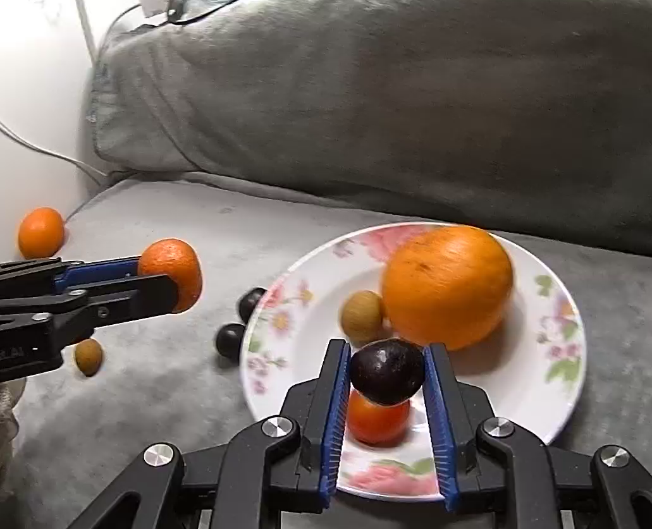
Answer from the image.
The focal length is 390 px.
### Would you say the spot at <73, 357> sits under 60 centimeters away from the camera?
yes

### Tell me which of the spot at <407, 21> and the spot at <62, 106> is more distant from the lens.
the spot at <62, 106>

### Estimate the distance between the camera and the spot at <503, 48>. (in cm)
about 19.9 centimeters

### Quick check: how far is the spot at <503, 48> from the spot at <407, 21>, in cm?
about 6.6 centimeters

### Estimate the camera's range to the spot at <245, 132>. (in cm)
about 35.5 centimeters

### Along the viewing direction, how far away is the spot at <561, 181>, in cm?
about 23.5 centimeters

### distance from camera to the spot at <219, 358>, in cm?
about 24.4 centimeters

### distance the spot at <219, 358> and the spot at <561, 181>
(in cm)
about 26.5 centimeters

